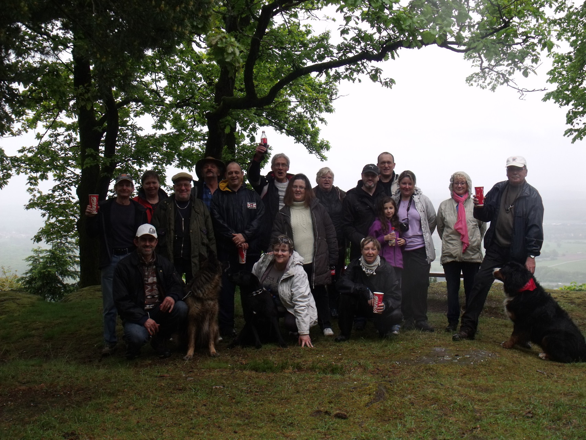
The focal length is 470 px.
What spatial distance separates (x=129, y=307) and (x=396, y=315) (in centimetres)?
329

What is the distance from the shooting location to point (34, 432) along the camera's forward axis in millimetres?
3529

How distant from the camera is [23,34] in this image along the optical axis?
4.32 m

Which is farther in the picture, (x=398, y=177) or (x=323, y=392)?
(x=398, y=177)

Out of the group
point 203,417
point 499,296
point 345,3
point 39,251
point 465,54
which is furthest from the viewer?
point 39,251

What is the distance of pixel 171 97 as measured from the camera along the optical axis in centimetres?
1326

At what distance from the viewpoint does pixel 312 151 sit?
15.3 m

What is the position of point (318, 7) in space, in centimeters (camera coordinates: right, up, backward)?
(46, 383, -848)

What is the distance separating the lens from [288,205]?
6438mm

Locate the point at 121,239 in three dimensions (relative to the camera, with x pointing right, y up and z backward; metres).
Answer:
(-2.20, -0.25, -6.04)

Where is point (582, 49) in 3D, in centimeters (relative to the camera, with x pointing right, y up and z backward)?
(809, 476, -1315)

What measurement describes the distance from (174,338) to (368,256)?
2706 millimetres

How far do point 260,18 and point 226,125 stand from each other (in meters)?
2.73

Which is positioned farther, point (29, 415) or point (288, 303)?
point (288, 303)

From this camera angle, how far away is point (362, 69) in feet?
26.9

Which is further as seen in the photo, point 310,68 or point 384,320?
point 310,68

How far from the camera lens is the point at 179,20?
453 centimetres

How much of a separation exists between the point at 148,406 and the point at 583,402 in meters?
3.53

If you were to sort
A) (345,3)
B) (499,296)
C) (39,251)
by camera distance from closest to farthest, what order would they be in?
(345,3) → (499,296) → (39,251)

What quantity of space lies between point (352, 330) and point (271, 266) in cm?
158

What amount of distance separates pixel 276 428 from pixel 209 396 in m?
0.87

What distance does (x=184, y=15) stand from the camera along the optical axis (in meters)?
4.51

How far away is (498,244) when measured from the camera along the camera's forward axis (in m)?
5.85
